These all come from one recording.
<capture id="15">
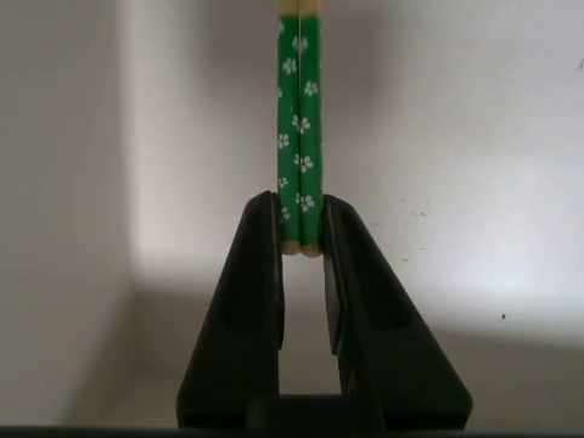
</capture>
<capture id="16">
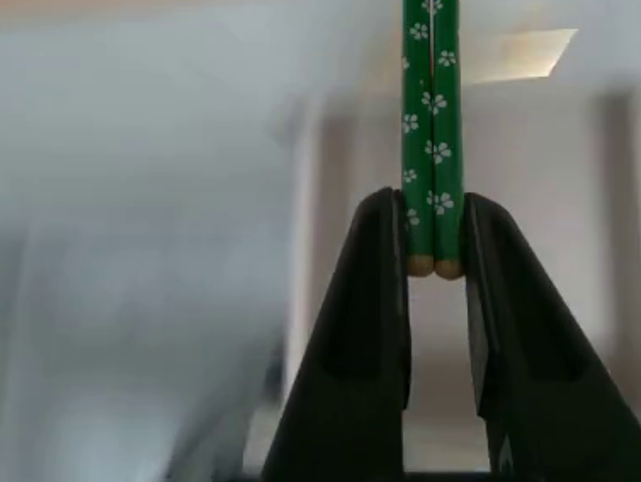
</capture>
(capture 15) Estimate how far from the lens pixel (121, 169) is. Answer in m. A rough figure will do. 0.21 metres
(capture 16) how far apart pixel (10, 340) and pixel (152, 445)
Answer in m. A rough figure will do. 0.40 metres
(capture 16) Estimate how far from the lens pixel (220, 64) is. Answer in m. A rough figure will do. 0.48 metres
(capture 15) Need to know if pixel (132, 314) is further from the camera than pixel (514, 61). yes
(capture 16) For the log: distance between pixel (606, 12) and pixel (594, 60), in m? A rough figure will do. 0.07 metres
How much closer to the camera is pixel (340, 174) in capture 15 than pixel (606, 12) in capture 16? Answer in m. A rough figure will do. 0.15 metres
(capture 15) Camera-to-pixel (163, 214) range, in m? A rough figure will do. 0.23 metres
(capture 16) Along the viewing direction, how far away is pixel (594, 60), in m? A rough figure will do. 0.43 metres
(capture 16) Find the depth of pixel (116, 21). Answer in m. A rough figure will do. 0.43 metres
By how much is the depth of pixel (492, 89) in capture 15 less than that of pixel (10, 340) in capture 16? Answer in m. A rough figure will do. 1.10 metres
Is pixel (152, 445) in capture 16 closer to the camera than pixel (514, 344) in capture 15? no
